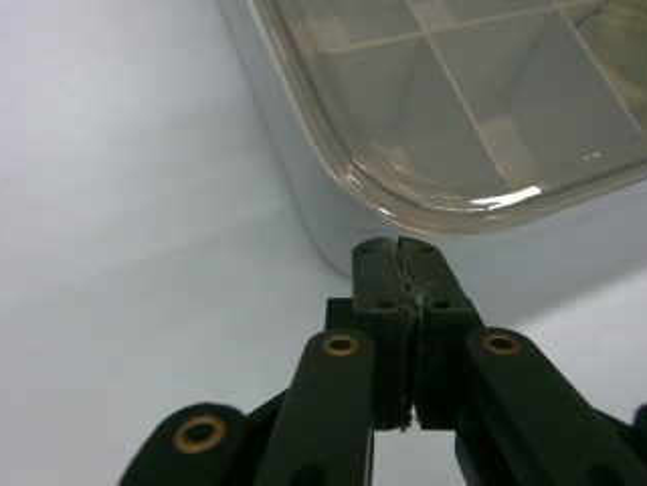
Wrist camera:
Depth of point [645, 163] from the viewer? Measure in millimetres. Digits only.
127
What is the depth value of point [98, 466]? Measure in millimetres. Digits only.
152
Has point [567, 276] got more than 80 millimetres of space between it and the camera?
yes
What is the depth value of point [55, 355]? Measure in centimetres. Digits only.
16.5
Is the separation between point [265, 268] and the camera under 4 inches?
no
